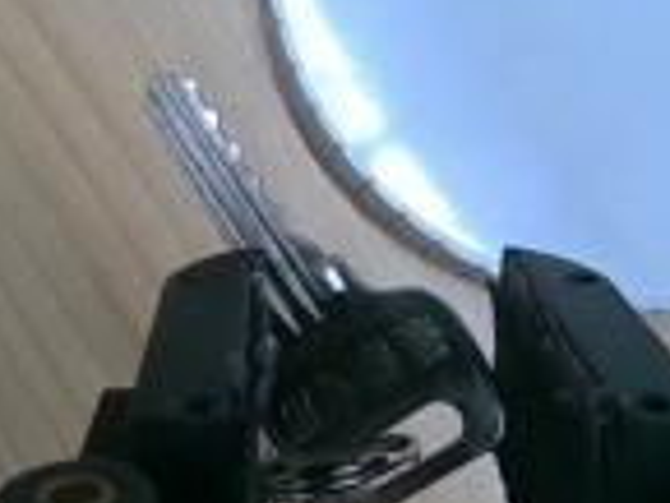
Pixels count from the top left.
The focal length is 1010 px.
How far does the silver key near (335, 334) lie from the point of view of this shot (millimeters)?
Close to 104 mm.
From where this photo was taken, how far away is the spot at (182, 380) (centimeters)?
About 8.0 cm.
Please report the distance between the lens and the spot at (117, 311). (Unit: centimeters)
The spot at (117, 311) sits about 22.2 cm away.
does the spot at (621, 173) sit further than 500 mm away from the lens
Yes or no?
No
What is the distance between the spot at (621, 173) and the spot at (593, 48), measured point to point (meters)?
About 0.029 m.
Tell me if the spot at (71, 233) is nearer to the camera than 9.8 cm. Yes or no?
No
